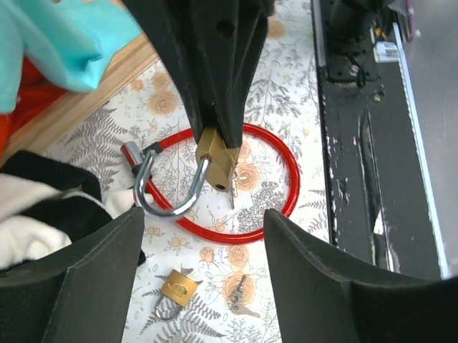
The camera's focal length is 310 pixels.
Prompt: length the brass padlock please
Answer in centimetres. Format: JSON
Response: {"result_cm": 6.1}

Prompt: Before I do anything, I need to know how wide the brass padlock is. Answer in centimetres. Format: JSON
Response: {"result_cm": 3.6}

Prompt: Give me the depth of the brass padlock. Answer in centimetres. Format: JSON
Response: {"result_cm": 37.1}

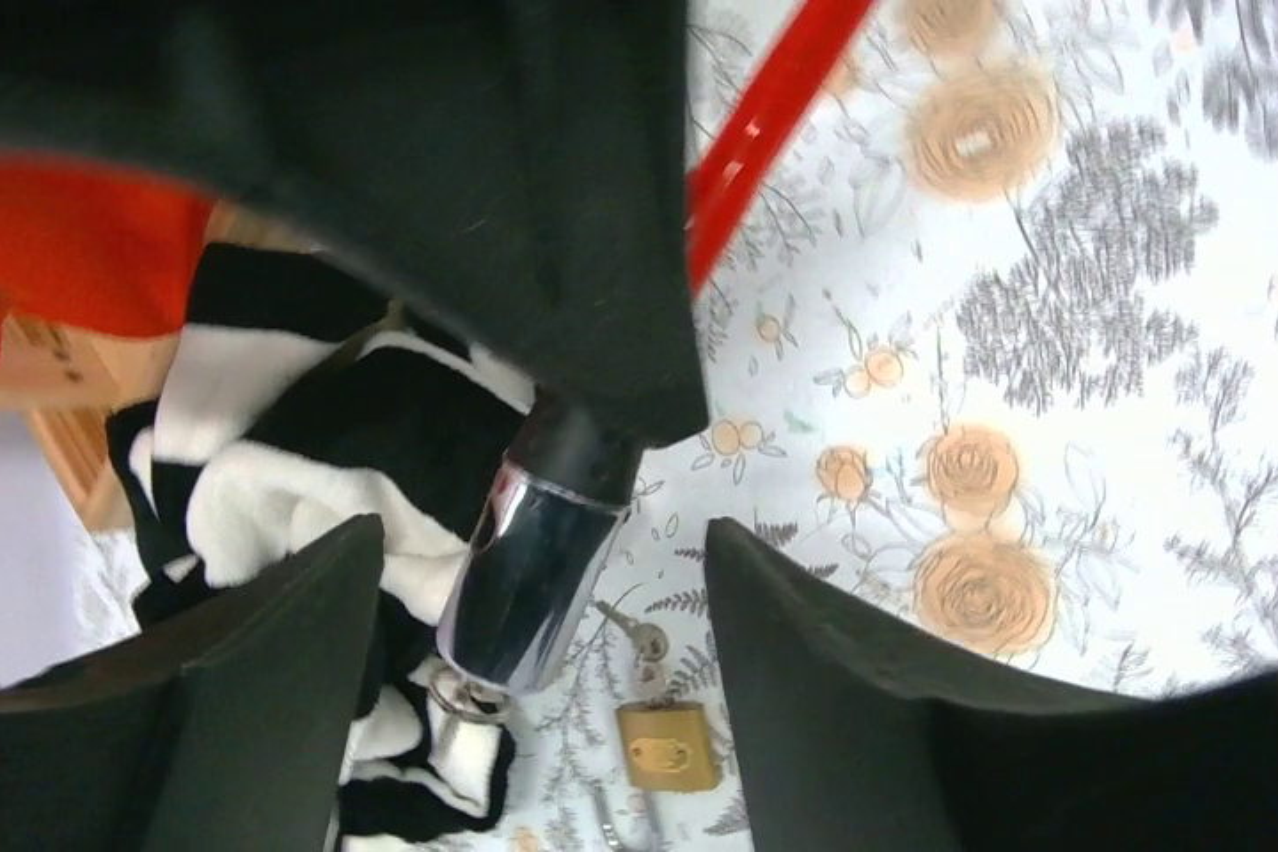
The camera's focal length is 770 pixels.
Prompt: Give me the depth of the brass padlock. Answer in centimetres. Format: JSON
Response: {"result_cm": 29.3}

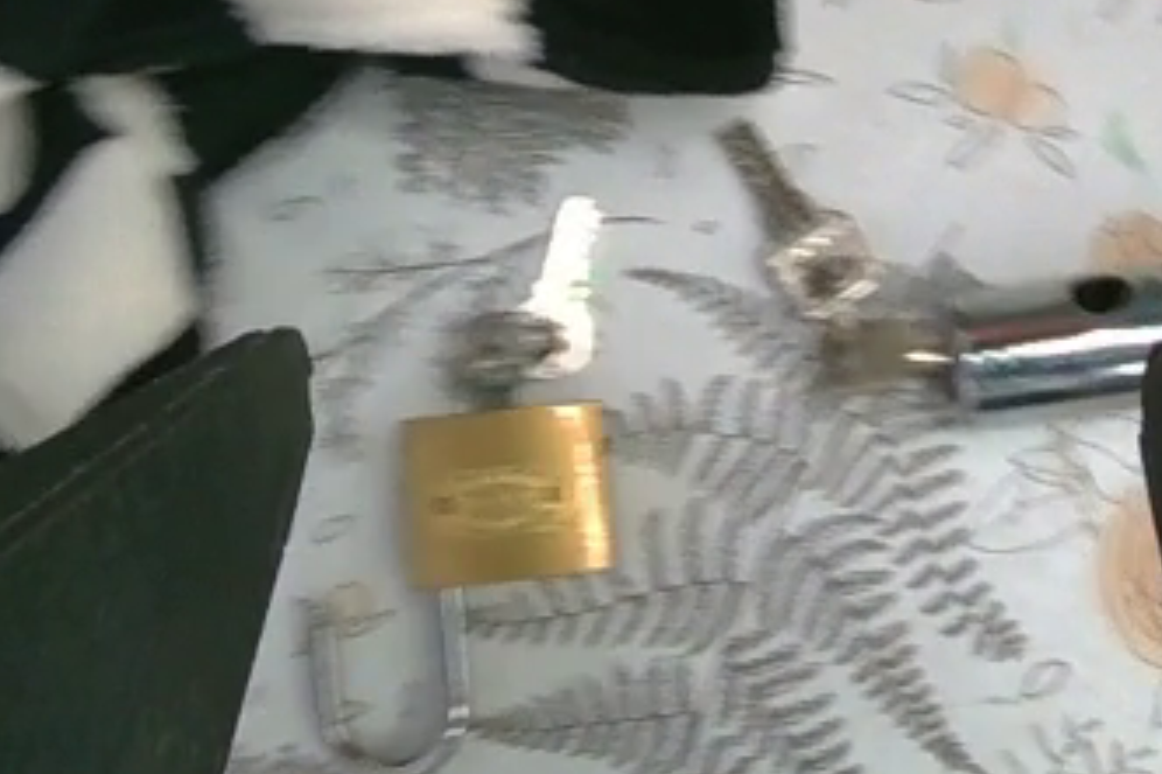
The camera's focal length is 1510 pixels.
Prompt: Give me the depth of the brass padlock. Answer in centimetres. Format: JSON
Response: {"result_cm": 27.1}

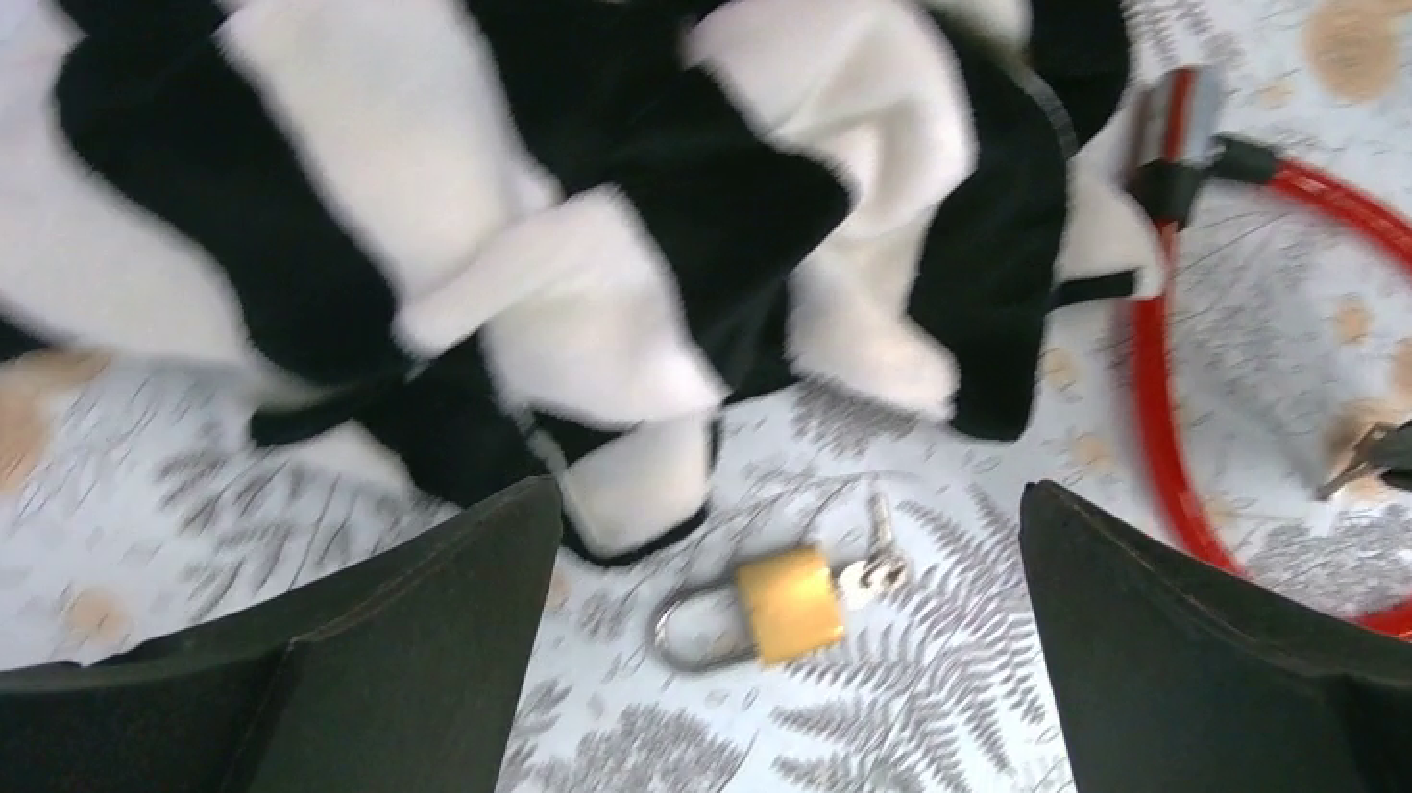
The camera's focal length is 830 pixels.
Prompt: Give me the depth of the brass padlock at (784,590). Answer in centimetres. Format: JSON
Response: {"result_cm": 28.6}

